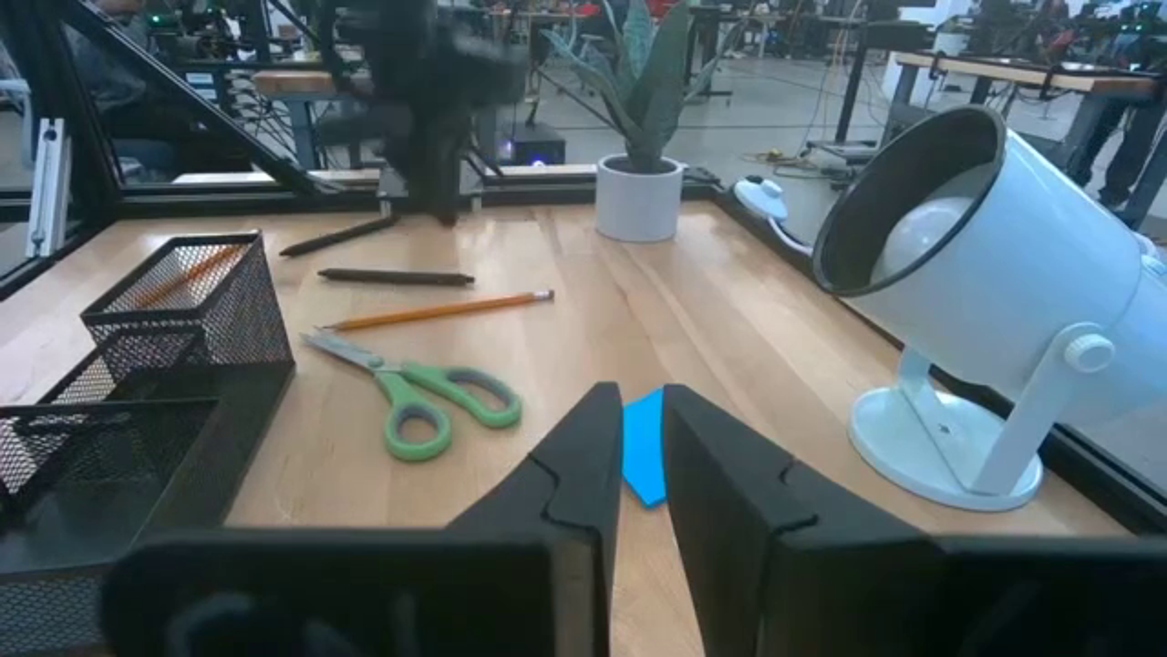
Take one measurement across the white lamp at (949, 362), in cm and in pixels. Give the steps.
Actual size ≈ 17.0 cm
Edges: (868, 461), (1087, 198)
Size in pixels = √((1087 − 868)² + (461 − 198)²) = 342 px
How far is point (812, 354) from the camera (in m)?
0.45
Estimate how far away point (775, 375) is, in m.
0.43
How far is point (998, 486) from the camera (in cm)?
31.4
